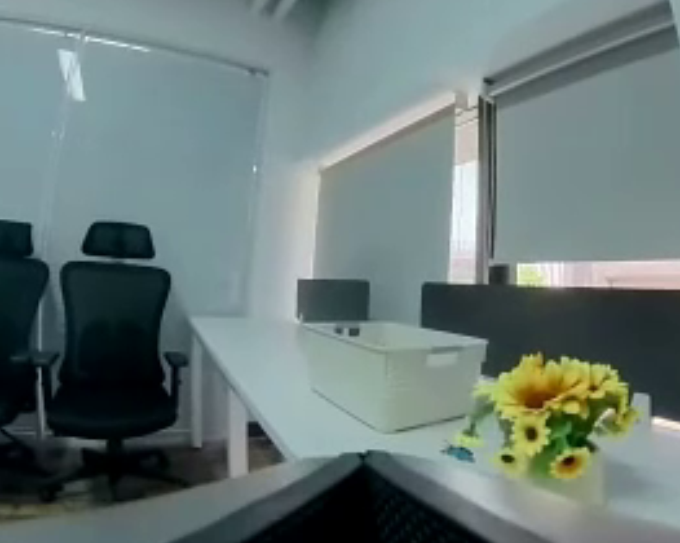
So how far is point (334, 231) from the sunflowers at (554, 409)?
A: 8.2 m
B: 4.0 m
C: 1.9 m
D: 17.0 m
C: 1.9 m
From where this photo was taken, how far away is the sunflowers at (554, 409)?
A: 0.3 m
B: 0.2 m
A: 0.3 m
Depth estimate for point (285, 47), please.
A: 1.2 m
B: 4.8 m
C: 2.4 m
D: 9.3 m
C: 2.4 m
